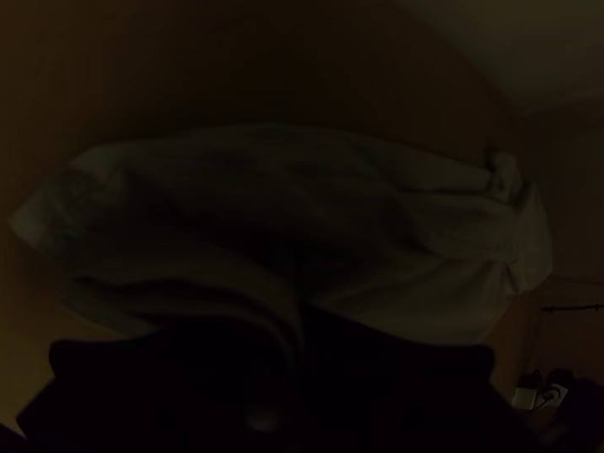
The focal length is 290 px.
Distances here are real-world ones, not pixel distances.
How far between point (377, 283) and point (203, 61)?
0.148 meters

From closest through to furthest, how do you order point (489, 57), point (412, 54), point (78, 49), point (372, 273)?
point (78, 49), point (372, 273), point (412, 54), point (489, 57)

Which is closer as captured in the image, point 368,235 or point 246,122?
point 246,122

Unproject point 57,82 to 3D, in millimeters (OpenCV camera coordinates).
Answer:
(-103, -64, 79)

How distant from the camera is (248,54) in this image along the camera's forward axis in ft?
0.443

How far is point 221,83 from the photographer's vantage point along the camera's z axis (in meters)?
0.124

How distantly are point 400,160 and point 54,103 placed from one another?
18.5cm

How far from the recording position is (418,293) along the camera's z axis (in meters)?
0.166

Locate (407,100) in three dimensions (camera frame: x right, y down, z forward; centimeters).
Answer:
(9.1, -10.5, 21.7)

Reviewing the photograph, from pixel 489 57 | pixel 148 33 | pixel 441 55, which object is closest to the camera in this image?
pixel 148 33

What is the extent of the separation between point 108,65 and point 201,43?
49 mm

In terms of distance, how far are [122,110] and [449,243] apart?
20.2cm

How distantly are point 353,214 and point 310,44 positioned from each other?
0.377ft

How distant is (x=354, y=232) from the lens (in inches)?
5.91

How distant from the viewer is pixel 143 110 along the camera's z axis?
0.102 m

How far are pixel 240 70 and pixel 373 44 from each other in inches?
5.62

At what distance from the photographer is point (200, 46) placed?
0.392 ft

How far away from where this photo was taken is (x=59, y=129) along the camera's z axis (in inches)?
3.21

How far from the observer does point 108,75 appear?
94mm

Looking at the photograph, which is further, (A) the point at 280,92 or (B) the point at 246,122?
(A) the point at 280,92

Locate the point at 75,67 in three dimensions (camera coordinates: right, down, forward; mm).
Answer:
(-97, -72, 84)

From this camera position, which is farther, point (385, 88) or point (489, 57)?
point (489, 57)

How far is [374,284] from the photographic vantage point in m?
0.154
